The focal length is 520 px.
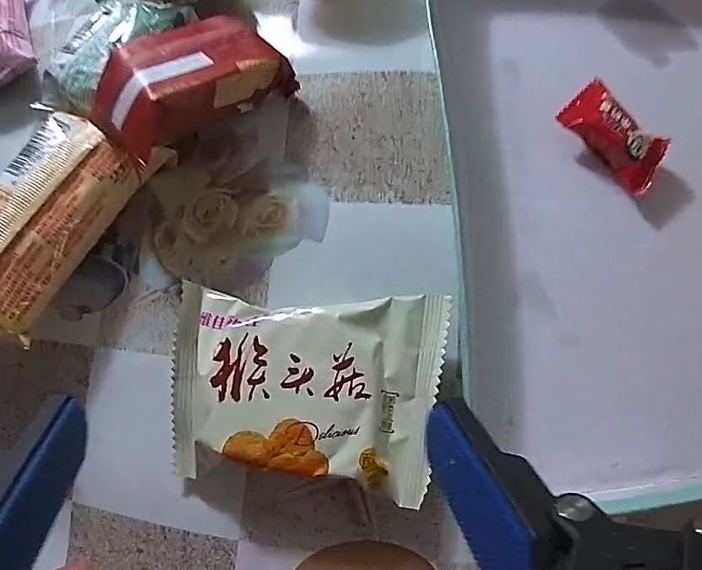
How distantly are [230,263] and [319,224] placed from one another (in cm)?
3.5

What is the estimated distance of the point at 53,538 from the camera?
0.15 metres

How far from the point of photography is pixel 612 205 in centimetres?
17.5

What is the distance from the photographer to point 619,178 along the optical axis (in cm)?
17.7

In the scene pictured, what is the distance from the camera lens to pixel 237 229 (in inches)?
7.34

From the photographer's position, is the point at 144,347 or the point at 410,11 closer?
the point at 144,347

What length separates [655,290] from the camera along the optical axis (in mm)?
165

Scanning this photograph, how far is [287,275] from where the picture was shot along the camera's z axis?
0.18 meters

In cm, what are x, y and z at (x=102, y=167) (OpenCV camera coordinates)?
(-8.9, -4.3, 16.9)

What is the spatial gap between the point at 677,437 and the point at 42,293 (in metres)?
0.23

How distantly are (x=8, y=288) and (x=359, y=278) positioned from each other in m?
0.12

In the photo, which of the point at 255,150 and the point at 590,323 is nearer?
the point at 590,323

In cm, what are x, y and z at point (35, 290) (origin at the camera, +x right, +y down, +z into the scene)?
(-10.6, 0.3, 15.3)

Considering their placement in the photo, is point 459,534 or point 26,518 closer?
point 26,518

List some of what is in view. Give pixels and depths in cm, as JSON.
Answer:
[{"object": "dark red rectangular pack", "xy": [195, 83], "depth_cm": 16.2}, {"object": "orange-and-cream long biscuit pack", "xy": [49, 219], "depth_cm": 15.7}]

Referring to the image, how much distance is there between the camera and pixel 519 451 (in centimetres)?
15.5

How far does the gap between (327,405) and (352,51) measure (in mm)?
146

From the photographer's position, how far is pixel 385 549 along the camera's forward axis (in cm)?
15.1
